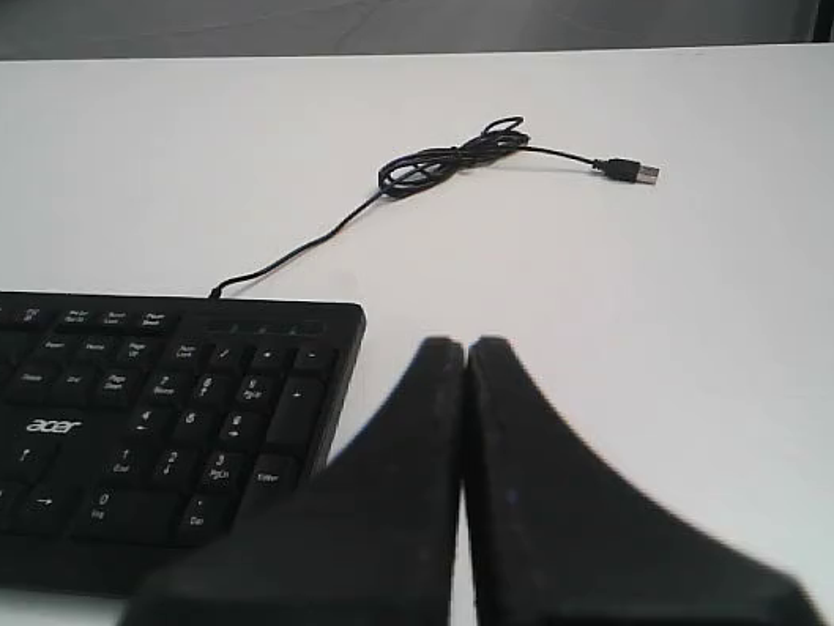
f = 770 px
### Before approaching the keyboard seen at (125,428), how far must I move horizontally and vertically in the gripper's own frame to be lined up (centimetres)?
left 13.4, down 11.9

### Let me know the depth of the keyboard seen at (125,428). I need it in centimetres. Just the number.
32.0

